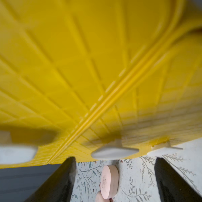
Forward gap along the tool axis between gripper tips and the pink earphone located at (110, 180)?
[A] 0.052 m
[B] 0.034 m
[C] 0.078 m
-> C
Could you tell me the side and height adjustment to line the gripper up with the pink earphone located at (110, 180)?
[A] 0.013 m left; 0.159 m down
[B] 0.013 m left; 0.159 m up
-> A
